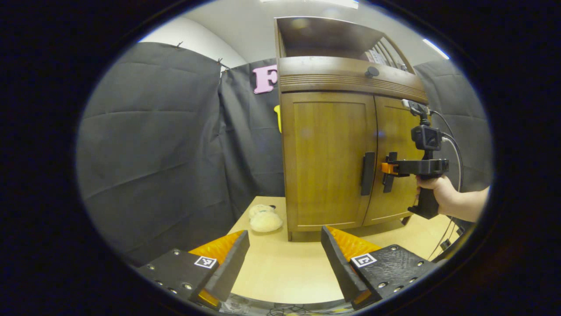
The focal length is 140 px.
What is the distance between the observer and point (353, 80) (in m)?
0.268

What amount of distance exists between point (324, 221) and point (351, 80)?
464 mm

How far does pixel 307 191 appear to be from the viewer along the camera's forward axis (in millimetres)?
366

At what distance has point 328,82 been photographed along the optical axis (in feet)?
0.926

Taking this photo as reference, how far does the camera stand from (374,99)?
0.269 metres

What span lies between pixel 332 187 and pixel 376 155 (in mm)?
158

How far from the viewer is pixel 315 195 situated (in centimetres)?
36.7

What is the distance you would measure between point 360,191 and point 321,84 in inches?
13.33

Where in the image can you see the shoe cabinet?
(326, 162)

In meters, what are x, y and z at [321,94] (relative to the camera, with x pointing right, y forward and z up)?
(0.100, 0.294, 0.179)

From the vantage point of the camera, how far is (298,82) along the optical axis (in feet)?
0.959

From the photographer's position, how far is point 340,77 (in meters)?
0.272

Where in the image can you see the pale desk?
(285, 267)

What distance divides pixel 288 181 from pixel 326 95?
0.267m

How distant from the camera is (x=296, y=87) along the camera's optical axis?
0.972 ft

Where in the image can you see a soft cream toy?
(264,219)

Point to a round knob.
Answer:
(371, 71)

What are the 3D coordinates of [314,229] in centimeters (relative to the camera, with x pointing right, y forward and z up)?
(11.6, 40.2, -26.2)
